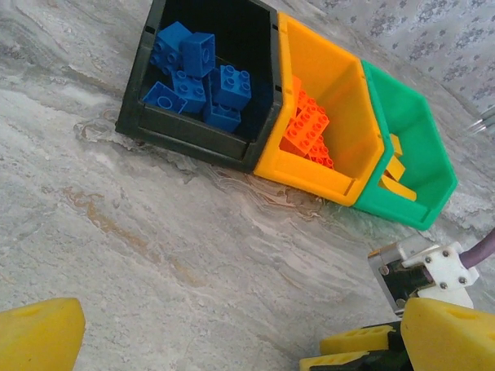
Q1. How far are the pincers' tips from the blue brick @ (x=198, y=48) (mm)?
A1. Measured at the fingertips, my distance to the blue brick @ (x=198, y=48) is 260 millimeters.

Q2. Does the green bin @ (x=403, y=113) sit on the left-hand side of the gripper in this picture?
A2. No.

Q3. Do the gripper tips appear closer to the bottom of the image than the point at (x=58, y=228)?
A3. Yes.

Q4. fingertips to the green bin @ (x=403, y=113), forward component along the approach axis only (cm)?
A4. Along the gripper's pointing direction, the green bin @ (x=403, y=113) lies ahead of the fingertips by 37.7 centimeters.

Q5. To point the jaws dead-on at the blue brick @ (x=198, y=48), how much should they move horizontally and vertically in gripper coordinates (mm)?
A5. The alignment correction needed for the blue brick @ (x=198, y=48) in gripper coordinates is 40 millimeters left and 68 millimeters up.

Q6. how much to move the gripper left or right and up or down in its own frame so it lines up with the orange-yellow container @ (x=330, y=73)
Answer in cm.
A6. To line the gripper up with the orange-yellow container @ (x=330, y=73) in its own frame, it should move 10.8 centimeters right and 3.9 centimeters up.

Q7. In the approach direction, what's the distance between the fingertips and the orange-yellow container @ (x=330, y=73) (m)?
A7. The along-axis distance from the fingertips to the orange-yellow container @ (x=330, y=73) works out to 0.350 meters.

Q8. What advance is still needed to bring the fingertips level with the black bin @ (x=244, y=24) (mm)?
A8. Looking down the gripper's axis, the fingertips are behind the black bin @ (x=244, y=24) by 319 millimeters.

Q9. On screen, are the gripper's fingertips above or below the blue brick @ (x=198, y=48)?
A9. The gripper's fingertips appear below the blue brick @ (x=198, y=48) in the image.

